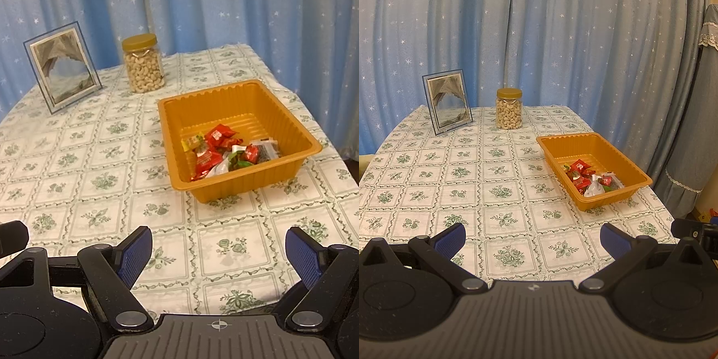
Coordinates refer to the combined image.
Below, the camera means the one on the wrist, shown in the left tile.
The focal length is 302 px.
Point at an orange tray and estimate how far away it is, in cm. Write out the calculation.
Pixel: (307, 144)
Endpoints: (166, 155), (301, 122)
Span in pixels = √((301 − 166)² + (155 − 122)²) = 139 px
Physical span ≈ 21.6 cm
Distance = focal length × physical span / span in pixels = 302 × 21.6 / 139 = 46.9 cm
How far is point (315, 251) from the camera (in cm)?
9.7
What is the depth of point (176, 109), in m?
0.59
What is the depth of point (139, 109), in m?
0.69
